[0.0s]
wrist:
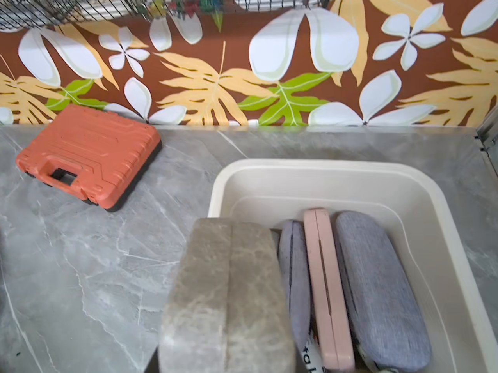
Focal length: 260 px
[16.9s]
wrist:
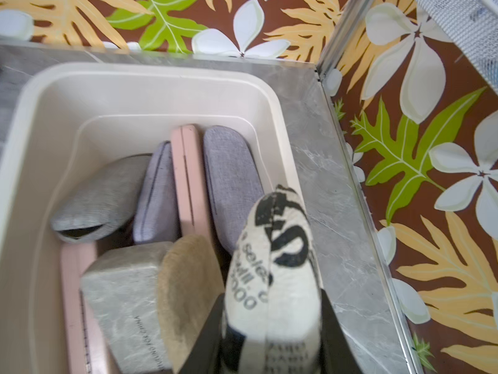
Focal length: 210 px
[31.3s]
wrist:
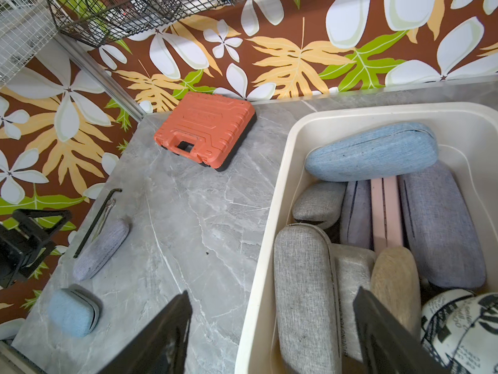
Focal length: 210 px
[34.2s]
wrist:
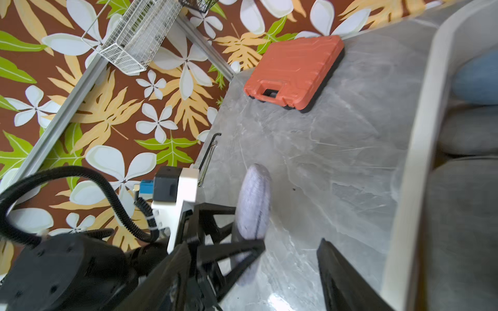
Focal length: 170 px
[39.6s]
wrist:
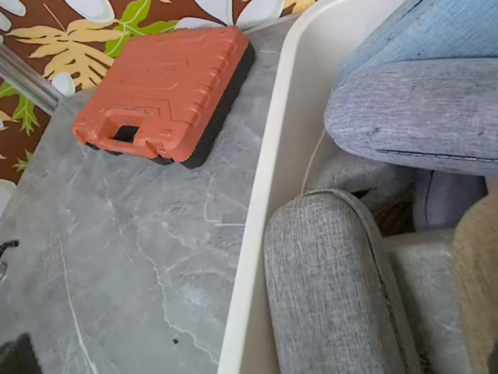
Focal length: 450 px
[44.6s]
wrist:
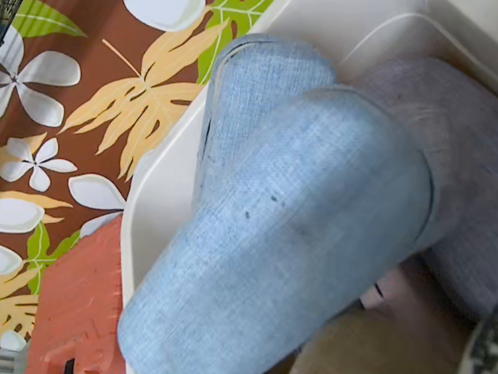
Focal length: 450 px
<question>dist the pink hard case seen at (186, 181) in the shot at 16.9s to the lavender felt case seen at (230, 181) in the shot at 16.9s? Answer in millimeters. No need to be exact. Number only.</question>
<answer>49</answer>
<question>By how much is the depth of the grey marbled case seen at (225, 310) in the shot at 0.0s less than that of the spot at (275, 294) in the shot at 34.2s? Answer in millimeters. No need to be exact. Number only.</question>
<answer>272</answer>
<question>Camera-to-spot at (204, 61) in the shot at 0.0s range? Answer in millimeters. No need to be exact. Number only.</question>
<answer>520</answer>
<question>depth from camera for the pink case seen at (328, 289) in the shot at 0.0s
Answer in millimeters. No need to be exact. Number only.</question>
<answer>287</answer>
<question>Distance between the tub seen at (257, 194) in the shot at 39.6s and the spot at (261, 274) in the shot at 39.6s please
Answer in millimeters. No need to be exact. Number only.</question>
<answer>44</answer>
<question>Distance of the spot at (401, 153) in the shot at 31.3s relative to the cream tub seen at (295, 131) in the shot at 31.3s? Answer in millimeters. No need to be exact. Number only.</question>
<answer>129</answer>
